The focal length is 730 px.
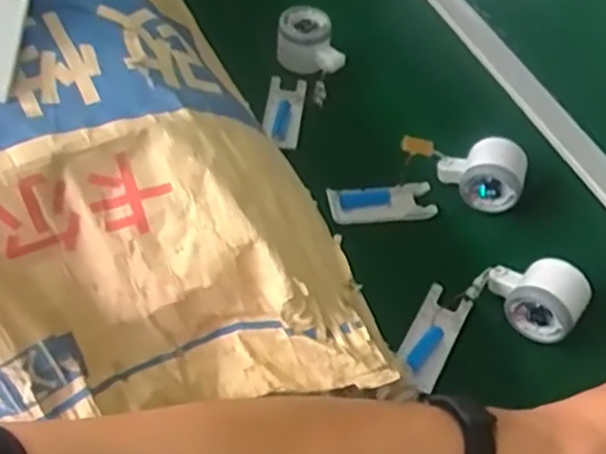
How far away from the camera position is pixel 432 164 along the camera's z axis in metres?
0.756

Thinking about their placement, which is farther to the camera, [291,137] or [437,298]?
[291,137]

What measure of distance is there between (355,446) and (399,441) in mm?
27

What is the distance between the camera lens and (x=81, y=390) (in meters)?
0.447

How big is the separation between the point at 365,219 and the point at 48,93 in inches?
13.30

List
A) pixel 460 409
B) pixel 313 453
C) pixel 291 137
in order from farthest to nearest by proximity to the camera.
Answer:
pixel 291 137
pixel 460 409
pixel 313 453

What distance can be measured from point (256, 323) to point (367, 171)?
0.493m

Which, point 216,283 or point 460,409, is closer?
point 460,409

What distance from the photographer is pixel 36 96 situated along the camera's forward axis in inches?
19.82

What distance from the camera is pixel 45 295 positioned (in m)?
0.472

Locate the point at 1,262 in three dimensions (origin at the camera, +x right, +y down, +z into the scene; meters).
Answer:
(-0.191, 0.022, 0.460)

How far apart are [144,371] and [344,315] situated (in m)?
0.141

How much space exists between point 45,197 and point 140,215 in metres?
0.060

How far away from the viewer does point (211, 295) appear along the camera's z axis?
0.480 metres

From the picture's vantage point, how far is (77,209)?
47.0cm

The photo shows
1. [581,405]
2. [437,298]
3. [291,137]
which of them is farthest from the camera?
[291,137]

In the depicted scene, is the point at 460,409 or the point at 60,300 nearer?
the point at 460,409

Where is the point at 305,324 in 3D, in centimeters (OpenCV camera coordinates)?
(0.2, 6.5, 48.0)

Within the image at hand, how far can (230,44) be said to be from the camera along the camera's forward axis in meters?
1.577

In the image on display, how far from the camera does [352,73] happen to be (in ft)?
2.874

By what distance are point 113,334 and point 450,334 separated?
30.0 centimetres

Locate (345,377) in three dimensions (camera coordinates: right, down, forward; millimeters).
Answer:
(28, 99, 472)

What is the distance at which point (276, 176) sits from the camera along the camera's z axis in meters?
0.524
